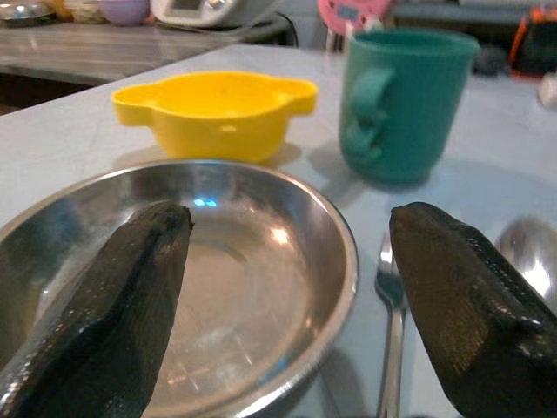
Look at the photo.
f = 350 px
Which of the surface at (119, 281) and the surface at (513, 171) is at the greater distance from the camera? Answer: The surface at (513, 171)
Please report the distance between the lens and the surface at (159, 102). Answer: 27.1 centimetres
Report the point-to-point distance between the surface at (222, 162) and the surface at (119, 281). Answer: 15.5 centimetres
